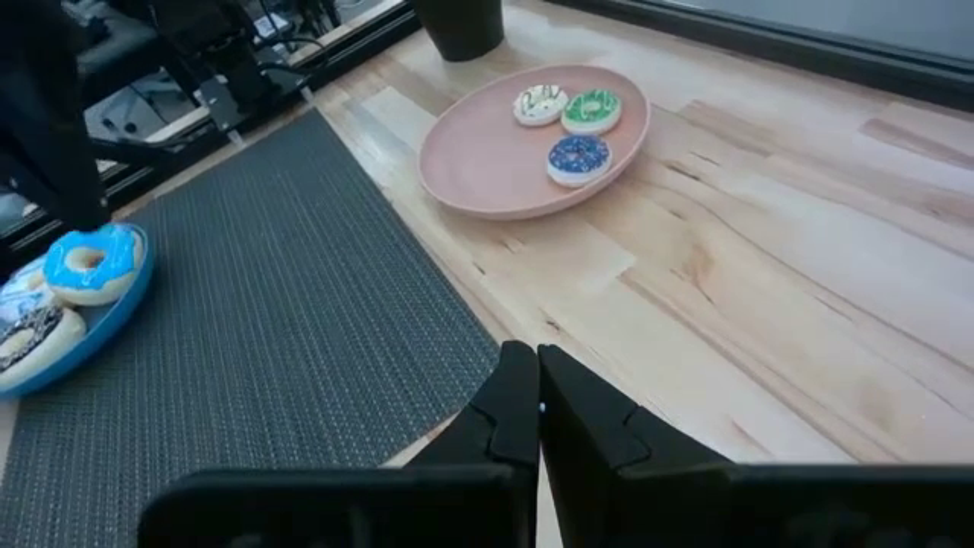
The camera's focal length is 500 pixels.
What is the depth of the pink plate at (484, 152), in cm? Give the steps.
Real size ≈ 19.1 cm
Opposite edges: (420, 171), (649, 114)
Size in pixels = √((649 − 420)² + (171 − 114)²) = 236 px
Distance from the camera = focal length × real size ÷ size in pixels = 500 × 19.1 ÷ 236 = 40.5 cm
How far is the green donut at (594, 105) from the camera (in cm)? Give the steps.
Real size ≈ 4.5 cm
Opposite edges: (565, 115), (619, 97)
Size in pixels = √((619 − 565)² + (115 − 97)²) = 57 px
Distance from the camera = focal length × real size ÷ size in pixels = 500 × 4.5 ÷ 57 = 39.5 cm
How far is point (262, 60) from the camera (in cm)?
65.5
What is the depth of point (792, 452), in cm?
22.8
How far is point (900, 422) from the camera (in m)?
0.222
